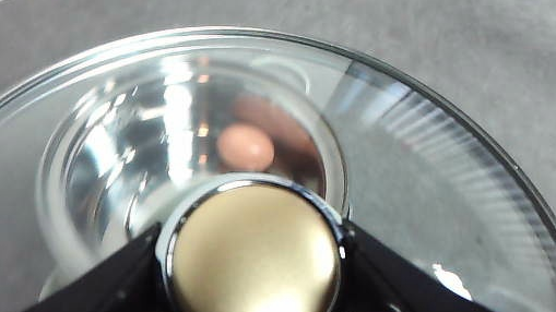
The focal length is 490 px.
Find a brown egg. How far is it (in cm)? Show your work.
Position in the image: (241, 153)
Edges: (217, 147), (273, 147)
Size in the image = 273 - 217 = 56 px
Actual size ≈ 4.8 cm
Depth = focal length × actual size / size in the image = 490 × 4.8 / 56 = 42.0 cm
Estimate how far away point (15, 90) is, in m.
0.213
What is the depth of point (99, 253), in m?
0.379
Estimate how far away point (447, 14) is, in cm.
74.3
